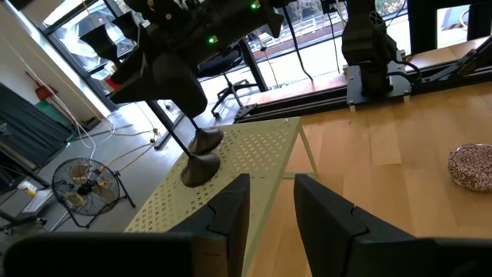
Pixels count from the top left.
In this image, the patterned ball sits on the gripper's right.
In the pointing direction, the distance still to close between the jaws and the patterned ball is 8.0 inches.
